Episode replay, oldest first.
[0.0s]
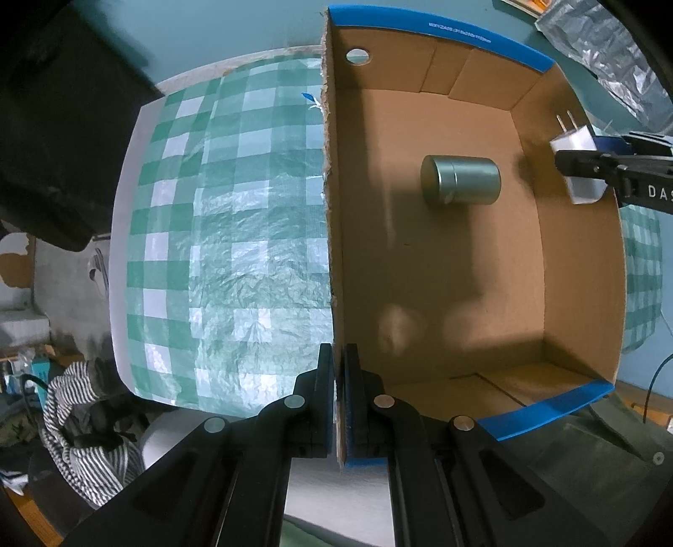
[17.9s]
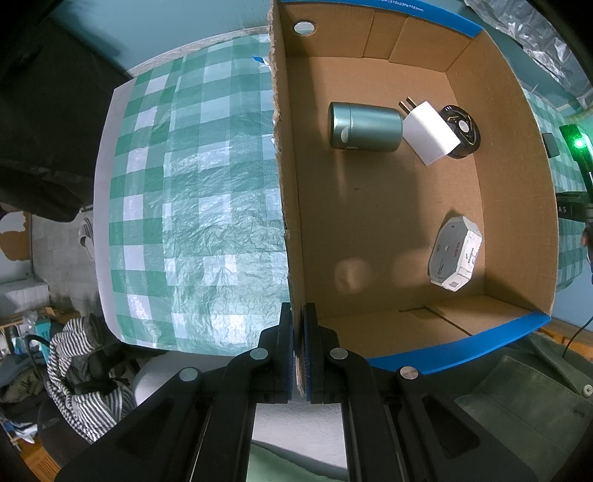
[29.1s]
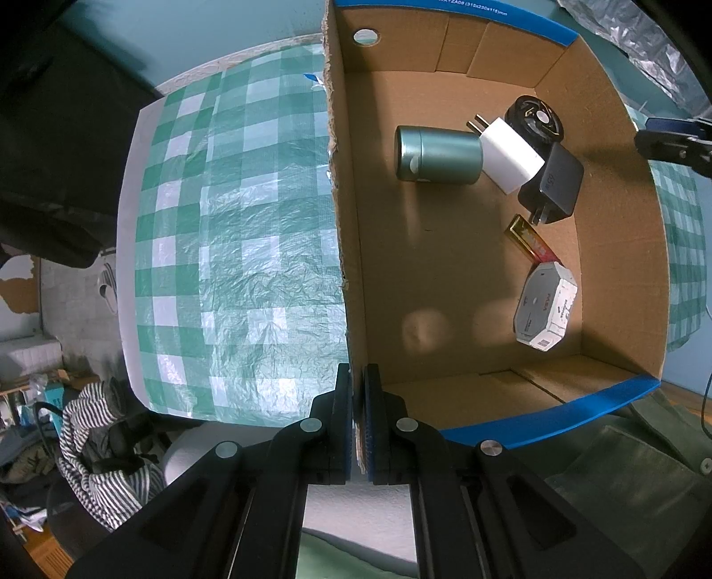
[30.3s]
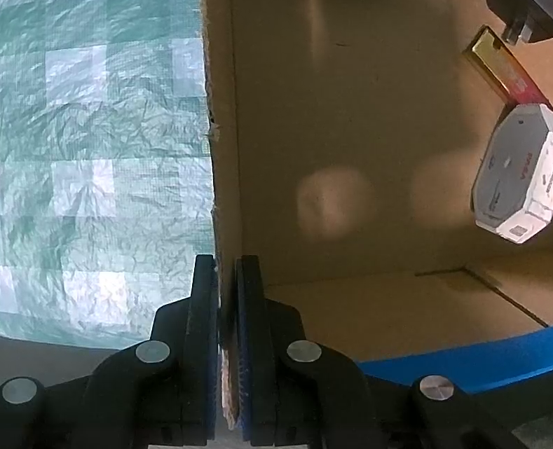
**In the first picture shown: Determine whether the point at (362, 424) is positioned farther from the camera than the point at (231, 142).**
no

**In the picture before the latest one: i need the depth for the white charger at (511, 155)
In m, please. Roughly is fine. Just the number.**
0.16

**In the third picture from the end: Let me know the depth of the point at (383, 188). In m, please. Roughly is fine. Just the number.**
0.20

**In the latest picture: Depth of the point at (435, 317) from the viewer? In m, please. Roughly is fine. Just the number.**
0.17

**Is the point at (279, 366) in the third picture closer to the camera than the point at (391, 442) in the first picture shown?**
no

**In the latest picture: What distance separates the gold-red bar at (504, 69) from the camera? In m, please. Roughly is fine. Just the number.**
0.20

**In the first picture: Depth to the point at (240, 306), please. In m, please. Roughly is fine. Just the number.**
0.22

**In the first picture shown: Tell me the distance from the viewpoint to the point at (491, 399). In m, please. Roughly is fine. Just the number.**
0.16

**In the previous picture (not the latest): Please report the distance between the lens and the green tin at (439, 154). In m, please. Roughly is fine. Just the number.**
0.16

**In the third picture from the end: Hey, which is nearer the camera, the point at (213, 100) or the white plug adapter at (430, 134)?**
white plug adapter at (430, 134)

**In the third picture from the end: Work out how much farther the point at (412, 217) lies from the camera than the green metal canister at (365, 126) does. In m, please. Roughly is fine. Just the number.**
0.04

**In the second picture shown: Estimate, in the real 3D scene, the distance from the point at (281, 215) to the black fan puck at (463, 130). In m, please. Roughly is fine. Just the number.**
0.22

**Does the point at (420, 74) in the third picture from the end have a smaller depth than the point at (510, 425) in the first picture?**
no

